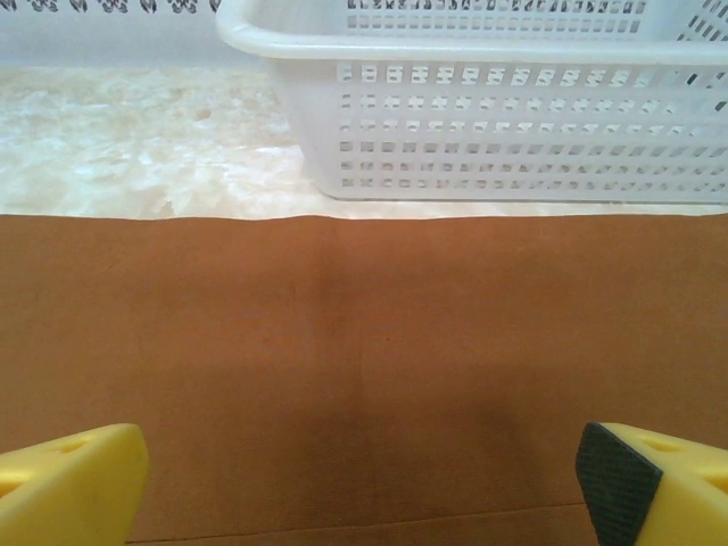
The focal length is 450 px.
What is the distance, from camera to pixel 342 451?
0.547ft

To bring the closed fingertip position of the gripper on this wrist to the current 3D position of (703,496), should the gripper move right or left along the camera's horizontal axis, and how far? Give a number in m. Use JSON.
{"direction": "right", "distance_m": 0.047}

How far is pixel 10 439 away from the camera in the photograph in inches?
6.52

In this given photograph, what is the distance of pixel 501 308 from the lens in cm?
21.3

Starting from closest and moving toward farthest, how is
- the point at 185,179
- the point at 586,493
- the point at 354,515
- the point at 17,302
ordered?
1. the point at 586,493
2. the point at 354,515
3. the point at 17,302
4. the point at 185,179

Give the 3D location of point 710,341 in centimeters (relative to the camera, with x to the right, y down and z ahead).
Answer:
(15.8, 2.9, 20.1)

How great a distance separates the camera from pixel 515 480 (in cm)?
16.0

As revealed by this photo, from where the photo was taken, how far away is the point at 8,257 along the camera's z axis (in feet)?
0.747

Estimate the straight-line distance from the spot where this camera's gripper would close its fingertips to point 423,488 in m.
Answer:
0.079

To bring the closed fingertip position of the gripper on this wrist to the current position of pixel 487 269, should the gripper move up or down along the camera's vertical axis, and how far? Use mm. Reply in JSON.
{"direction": "up", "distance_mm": 40}

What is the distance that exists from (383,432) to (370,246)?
104 mm

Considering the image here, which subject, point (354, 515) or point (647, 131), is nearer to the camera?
point (354, 515)

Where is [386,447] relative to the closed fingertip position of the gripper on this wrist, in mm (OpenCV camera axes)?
(8, 28, 75)

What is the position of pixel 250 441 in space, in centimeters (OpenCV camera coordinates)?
(-4.3, 6.2, 16.8)

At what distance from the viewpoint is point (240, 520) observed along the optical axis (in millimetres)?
150

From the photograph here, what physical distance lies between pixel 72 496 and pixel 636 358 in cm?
20.7

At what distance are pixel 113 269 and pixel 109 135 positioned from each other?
14.2 centimetres

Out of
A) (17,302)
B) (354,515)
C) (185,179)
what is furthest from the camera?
(185,179)

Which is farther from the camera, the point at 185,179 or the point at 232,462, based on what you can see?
the point at 185,179

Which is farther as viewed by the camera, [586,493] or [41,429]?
[41,429]

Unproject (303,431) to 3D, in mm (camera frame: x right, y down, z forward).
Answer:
(-23, 59, 172)

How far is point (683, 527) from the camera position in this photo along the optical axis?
0.215 ft

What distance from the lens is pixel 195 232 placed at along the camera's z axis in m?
0.246

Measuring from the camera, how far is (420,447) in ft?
0.552

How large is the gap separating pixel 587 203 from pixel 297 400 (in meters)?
0.207

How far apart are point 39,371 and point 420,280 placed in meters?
0.173

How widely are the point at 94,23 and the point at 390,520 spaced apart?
0.454 meters
